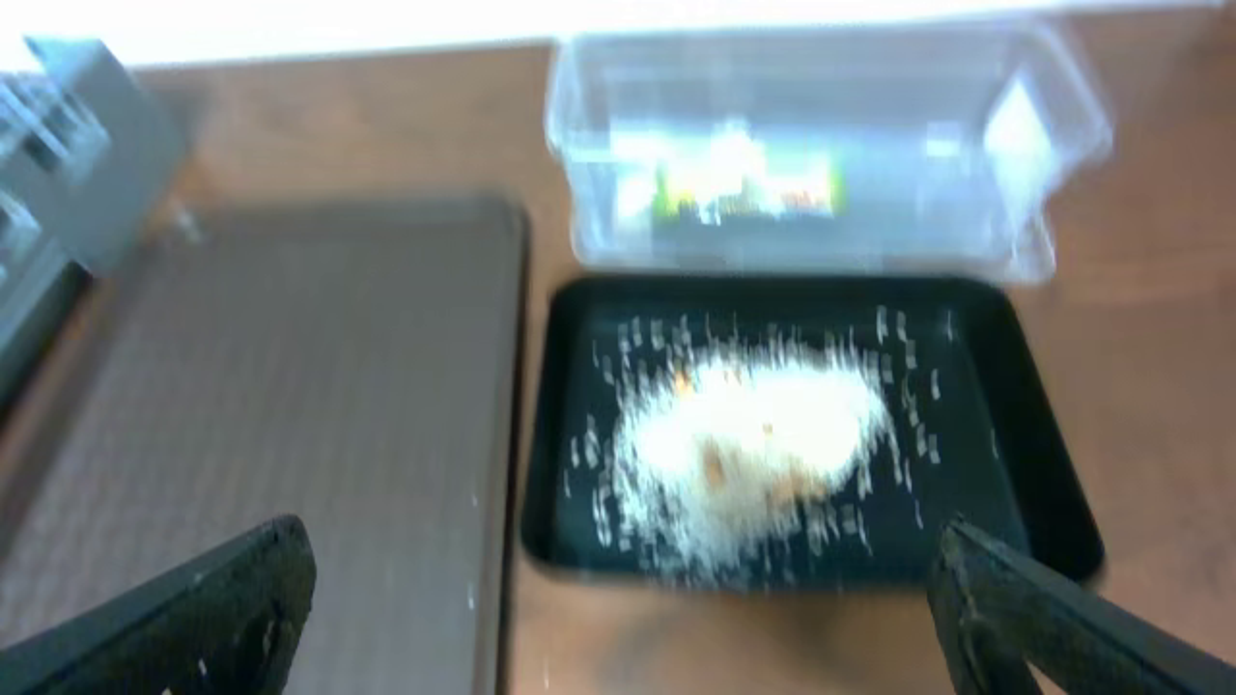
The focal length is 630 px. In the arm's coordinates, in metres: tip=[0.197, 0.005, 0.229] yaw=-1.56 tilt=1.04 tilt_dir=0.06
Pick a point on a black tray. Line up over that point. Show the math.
Black tray: at (1001, 481)
Where the gripper would land: below the image
Error right in the image ≈ 0.192 m
Error up in the image ≈ 0.110 m
Image right, in the arm's axes = (cos(yaw), sin(yaw)) = (cos(-1.56), sin(-1.56)) = (0.011, -1.000)
Image up, in the arm's axes = (-sin(yaw), cos(yaw)) = (1.000, 0.011)
Move = error right × image right + error up × image up = 0.192 × (0.011, -1.000) + 0.110 × (1.000, 0.011) = (0.112, -0.191) m
Target = tip + move = (0.197, 0.005) + (0.112, -0.191) = (0.309, -0.186) m
Length of the move = √(0.112² + (-0.191)²) = 0.221 m
Lined up to begin with (within 0.02 m)? 0.221 ≥ 0.02, so no
